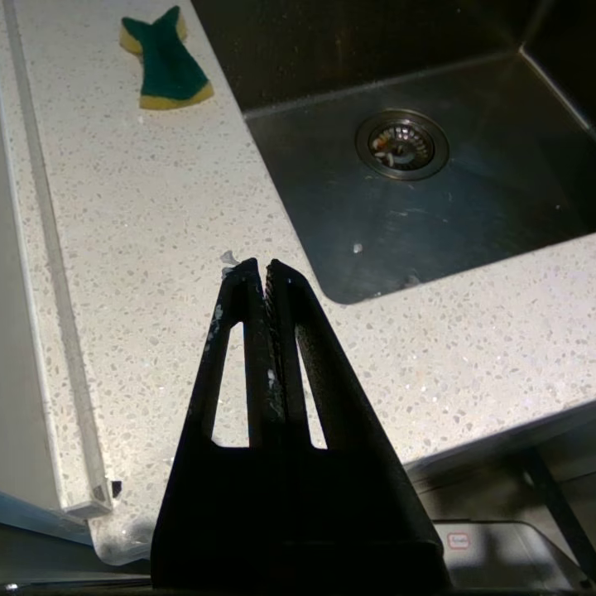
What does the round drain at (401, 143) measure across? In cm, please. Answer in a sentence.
To fit around the round drain at (401, 143), the fingers should spread 11.4 centimetres.

